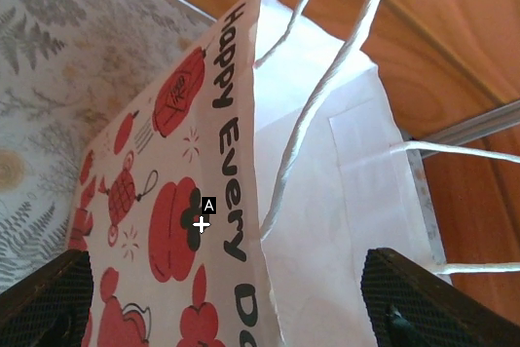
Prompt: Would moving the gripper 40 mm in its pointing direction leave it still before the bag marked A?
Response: yep

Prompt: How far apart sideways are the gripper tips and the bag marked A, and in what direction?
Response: 12 mm left

